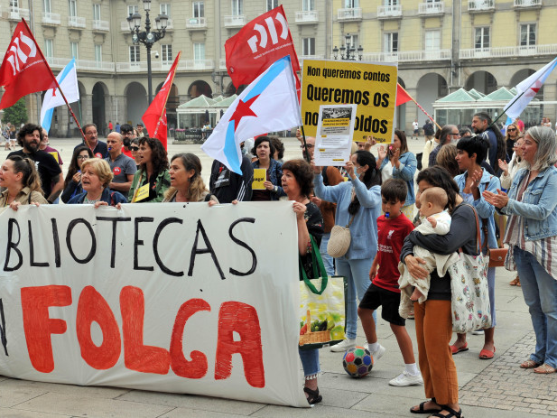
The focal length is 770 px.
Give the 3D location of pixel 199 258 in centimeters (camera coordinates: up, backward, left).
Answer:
(-32, -491, 51)

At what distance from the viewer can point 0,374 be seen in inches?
218

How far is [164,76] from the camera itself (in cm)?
5843

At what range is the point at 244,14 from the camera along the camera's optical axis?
55653mm

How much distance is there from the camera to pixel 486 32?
50016 mm

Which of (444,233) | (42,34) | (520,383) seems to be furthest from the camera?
(42,34)

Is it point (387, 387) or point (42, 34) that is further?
point (42, 34)

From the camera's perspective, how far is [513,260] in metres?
5.58

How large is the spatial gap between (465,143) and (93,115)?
194ft

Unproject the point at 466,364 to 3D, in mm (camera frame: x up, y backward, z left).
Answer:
(-1155, -5697, -1397)

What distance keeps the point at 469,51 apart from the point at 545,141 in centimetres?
4723

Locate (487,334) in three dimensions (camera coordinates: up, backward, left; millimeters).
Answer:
(-962, -5873, -1599)

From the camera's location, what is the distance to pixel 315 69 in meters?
5.91

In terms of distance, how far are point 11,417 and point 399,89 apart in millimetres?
6213

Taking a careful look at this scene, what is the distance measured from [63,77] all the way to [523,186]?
6649 mm

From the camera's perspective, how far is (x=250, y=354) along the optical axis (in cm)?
475

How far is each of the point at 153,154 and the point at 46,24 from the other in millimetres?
52159

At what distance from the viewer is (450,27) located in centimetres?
5048

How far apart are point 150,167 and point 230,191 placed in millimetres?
886

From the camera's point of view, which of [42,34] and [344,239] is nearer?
[344,239]

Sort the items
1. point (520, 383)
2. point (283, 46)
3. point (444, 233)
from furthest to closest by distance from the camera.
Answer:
point (283, 46) > point (520, 383) > point (444, 233)

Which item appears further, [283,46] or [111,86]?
[111,86]

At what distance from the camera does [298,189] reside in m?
4.95
